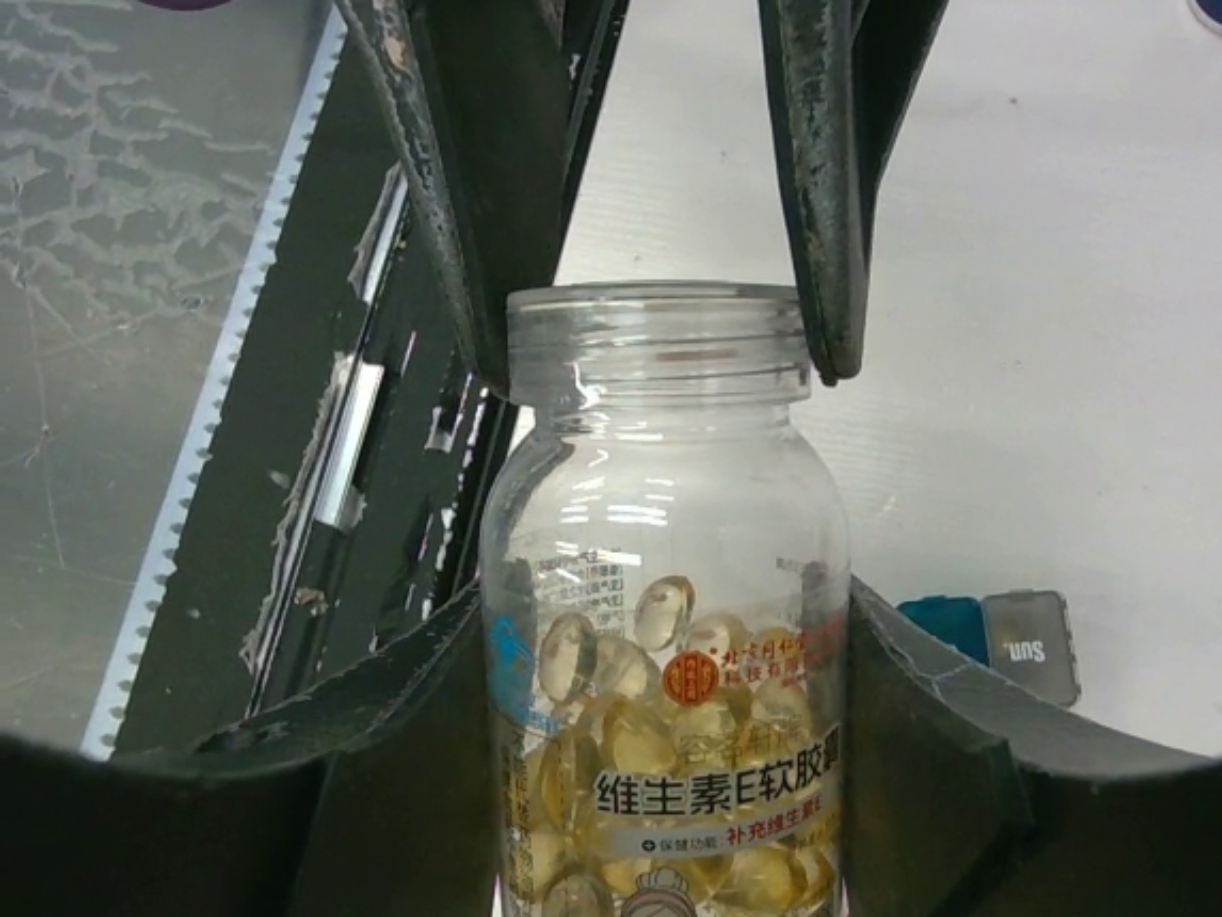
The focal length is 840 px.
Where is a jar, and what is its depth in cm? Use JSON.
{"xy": [666, 561], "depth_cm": 9.4}
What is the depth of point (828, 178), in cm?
8.9
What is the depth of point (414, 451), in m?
0.339
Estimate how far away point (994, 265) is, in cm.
33.0
